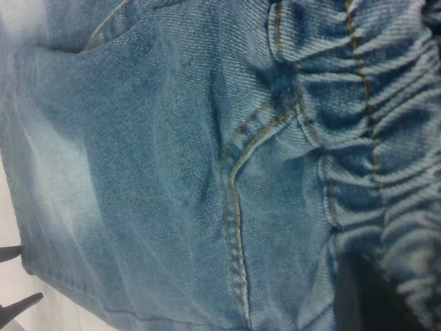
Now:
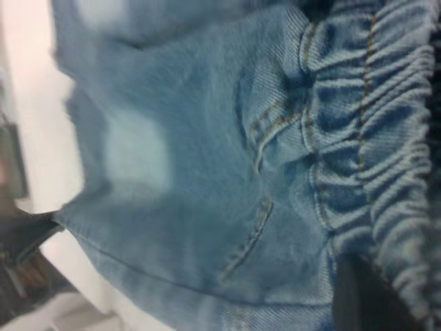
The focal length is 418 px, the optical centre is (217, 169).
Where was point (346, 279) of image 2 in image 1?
on the gripper
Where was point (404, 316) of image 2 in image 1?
on the gripper
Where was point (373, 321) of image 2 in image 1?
on the gripper
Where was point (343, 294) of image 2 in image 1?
on the gripper
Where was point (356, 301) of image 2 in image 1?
on the gripper
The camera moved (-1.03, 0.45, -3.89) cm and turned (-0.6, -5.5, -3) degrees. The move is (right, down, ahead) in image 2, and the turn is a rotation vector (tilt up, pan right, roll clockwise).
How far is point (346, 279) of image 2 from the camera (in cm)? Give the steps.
Same point in image 1: it moves with the camera, so can't triangulate
Depth by eye ~ 11.0 cm
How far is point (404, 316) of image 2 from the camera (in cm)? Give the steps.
Same point in image 1: it moves with the camera, so can't triangulate
Depth by eye ~ 9.0 cm
